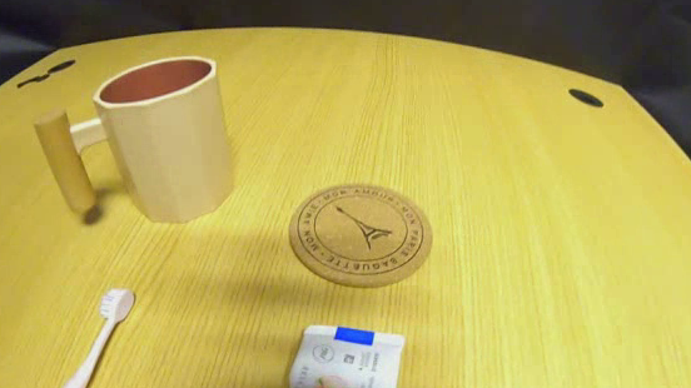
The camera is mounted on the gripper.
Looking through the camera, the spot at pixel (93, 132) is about 0.211 m away.
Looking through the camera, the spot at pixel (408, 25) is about 0.599 m away.
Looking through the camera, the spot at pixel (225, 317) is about 0.197 m away.
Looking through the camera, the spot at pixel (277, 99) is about 0.404 m away.
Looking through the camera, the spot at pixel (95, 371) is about 0.163 m away.
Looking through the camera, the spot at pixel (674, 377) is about 0.163 m away.
